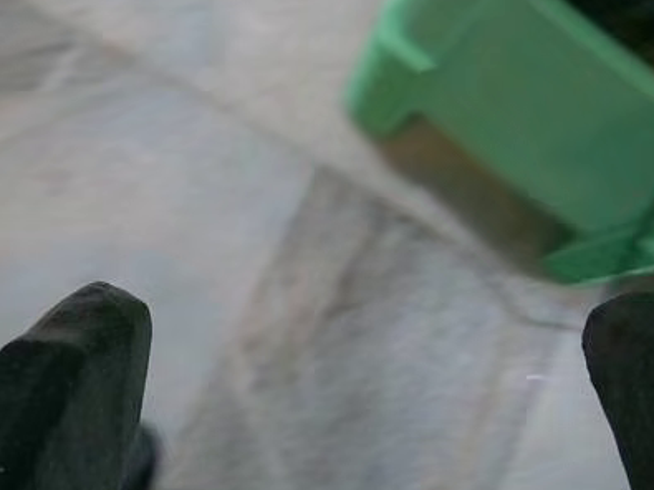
Quick one: depth of the spot at [567, 52]?
About 46.9 cm
Quick one: depth of the spot at [459, 229]?
About 73.9 cm
Quick one: depth of the spot at [48, 230]?
About 66.0 cm
Quick one: depth of the spot at [133, 272]?
About 66.6 cm
Quick one: depth of the spot at [136, 91]?
About 70.3 cm
Quick one: depth of the spot at [76, 148]?
About 68.0 cm
